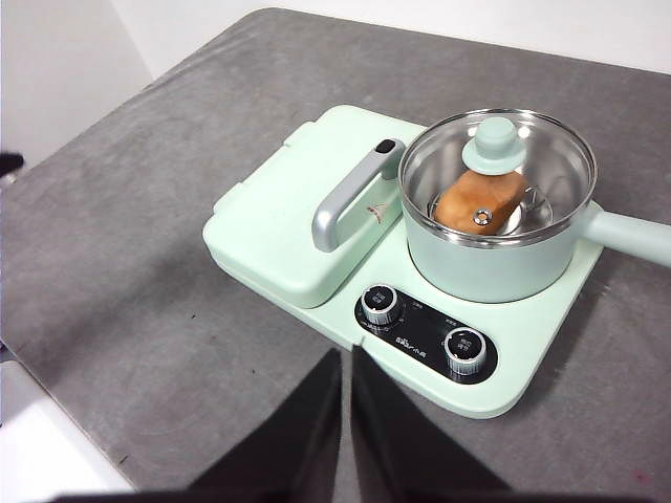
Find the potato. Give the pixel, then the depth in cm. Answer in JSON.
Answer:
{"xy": [481, 202], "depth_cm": 38.7}

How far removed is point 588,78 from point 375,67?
1.064 feet

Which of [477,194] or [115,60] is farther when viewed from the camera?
[115,60]

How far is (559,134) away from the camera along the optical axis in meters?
0.408

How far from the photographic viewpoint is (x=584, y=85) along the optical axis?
2.189 ft

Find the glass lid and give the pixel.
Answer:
(498, 173)

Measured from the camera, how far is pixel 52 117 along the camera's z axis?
1371 mm

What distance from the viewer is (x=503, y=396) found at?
37.1 centimetres

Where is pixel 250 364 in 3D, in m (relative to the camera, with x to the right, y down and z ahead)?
(-0.098, 0.119, 0.492)

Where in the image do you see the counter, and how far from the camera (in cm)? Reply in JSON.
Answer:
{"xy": [137, 272], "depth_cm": 60.5}

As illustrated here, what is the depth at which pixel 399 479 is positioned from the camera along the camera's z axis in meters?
0.068

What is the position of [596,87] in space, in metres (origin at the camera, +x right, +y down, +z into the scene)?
(0.350, -0.226, 0.660)

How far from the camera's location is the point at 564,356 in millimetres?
436

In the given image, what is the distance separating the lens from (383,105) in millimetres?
728

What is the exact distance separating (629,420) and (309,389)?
40.0 cm

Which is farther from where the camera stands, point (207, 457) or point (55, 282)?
point (55, 282)

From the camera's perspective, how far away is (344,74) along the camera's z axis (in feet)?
2.638

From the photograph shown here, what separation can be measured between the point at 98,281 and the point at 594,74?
735mm

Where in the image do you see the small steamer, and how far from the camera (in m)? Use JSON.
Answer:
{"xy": [493, 263], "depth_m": 0.376}

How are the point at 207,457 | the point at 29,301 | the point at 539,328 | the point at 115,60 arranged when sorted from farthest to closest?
the point at 115,60
the point at 29,301
the point at 207,457
the point at 539,328

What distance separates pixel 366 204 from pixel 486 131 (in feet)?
0.479
